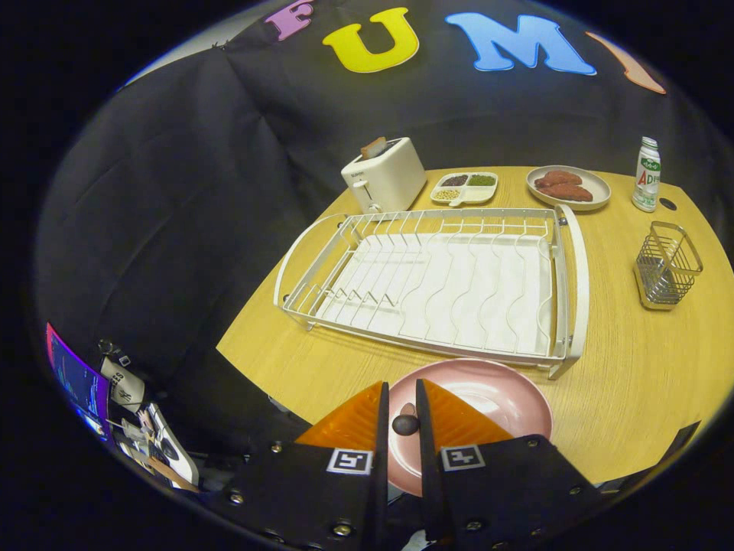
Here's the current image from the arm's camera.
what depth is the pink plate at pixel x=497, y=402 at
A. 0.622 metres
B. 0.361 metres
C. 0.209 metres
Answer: C
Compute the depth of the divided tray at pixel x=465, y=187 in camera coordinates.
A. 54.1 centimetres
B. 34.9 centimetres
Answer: A
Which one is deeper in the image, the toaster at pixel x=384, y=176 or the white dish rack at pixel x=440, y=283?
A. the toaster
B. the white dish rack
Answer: A
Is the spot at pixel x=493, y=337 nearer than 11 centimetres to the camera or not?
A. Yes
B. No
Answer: B
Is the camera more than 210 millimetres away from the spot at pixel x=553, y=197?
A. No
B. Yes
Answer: B
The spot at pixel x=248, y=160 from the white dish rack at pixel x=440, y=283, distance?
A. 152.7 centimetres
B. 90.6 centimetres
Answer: B
